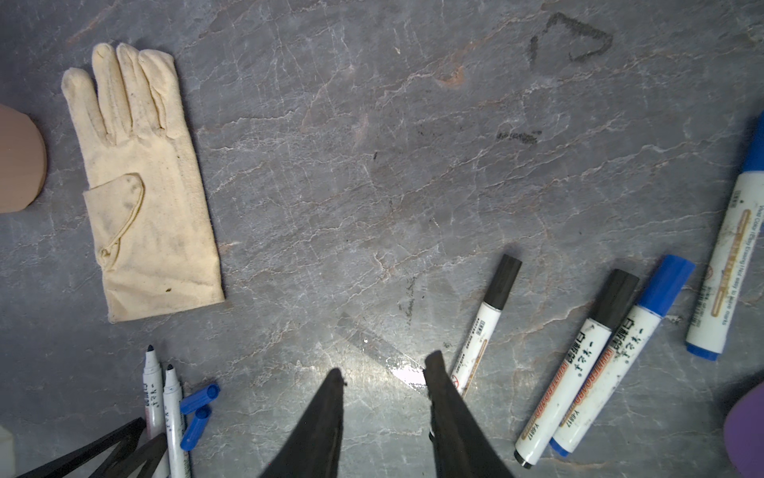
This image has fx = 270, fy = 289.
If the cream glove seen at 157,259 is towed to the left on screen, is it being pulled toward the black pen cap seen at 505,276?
no
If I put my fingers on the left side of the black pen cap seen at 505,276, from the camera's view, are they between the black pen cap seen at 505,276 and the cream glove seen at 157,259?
yes
